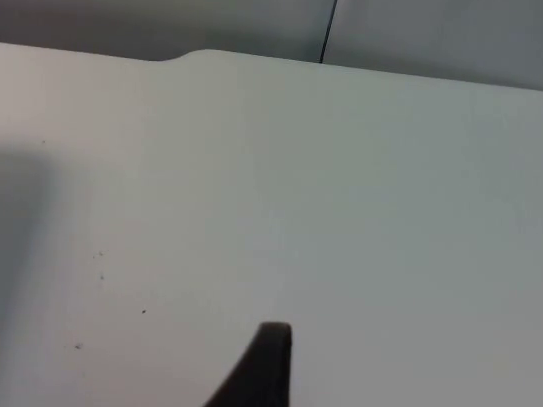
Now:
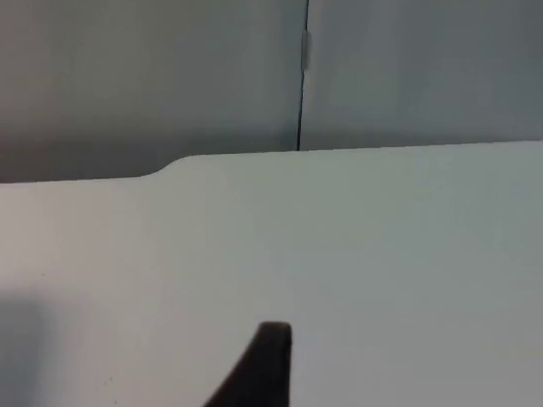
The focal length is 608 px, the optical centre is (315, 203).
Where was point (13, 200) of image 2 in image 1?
[21, 64]
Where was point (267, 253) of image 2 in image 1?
[275, 162]
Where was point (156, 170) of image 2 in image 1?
[171, 60]
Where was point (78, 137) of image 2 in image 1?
[95, 10]
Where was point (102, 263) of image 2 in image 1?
[106, 143]
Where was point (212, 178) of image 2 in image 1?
[229, 76]
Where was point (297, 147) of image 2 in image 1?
[320, 60]
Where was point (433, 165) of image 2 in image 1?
[457, 101]
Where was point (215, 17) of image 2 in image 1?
out of view
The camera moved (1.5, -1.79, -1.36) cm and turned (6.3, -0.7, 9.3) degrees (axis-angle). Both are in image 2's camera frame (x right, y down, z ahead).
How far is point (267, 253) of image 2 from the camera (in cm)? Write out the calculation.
In image 1: (275, 162)
Lens distortion: small
With the camera's turn undone = (275, 162) rotated by (-6.3, 0.7, -9.3) degrees = (282, 235)
Parallax in y = 235 - 253 = -18 px
Pixels from centre = 235 - 203 = 32 px
Depth = (focal length · move down - pixels from centre · move ahead) / parallax = (608 · (-1.79) - 32 · (-1.36)) / (-18) = (-1088.32 - (-43.52)) / (-18) = -1044.8 / (-18) = 58.0 cm
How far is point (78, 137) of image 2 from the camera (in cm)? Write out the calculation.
In image 1: (95, 10)
Lens distortion: small
With the camera's turn undone = (95, 10) rotated by (-6.3, 0.7, -9.3) degrees = (87, 118)
Parallax in y = 118 - 137 = -19 px
Pixels from centre = 118 - 203 = -85 px
Depth = (focal length · move down - pixels from centre · move ahead) / parallax = (608 · (-1.79) - (-85) · (-1.36)) / (-19) = (-1088.32 - 115.6) / (-19) = -1203.92 / (-19) = 63.4 cm
